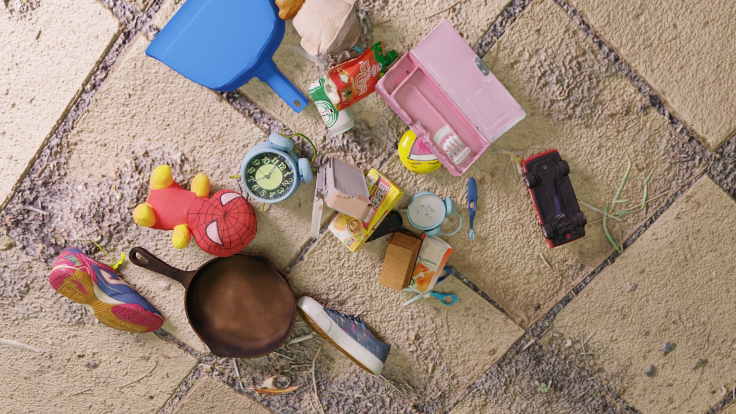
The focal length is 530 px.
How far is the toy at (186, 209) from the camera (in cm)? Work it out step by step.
Endpoints: (149, 180), (256, 234)
True size ~ 22.3 cm
Size in the image = sqrt((256 - 149)**2 + (234 - 180)**2) = 120 px
Depth = focal length * true size / size in the image = 530 * 22.3 / 120 = 98.5 cm
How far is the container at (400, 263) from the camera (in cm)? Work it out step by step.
Endpoints: (408, 232), (391, 288)
True size ~ 11.7 cm
Size in the image = sqrt((408 - 391)**2 + (288 - 232)**2) = 59 px
Depth = focal length * true size / size in the image = 530 * 11.7 / 59 = 105.1 cm
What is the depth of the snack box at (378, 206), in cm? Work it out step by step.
Endpoints: (391, 181), (344, 245)
True size ~ 15.4 cm
Size in the image = sqrt((391 - 344)**2 + (245 - 181)**2) = 79 px
Depth = focal length * true size / size in the image = 530 * 15.4 / 79 = 103.3 cm
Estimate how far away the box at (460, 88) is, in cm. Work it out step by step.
Endpoints: (405, 53), (489, 146)
True size ~ 22.6 cm
Size in the image = sqrt((489 - 405)**2 + (146 - 53)**2) = 125 px
Depth = focal length * true size / size in the image = 530 * 22.6 / 125 = 95.8 cm
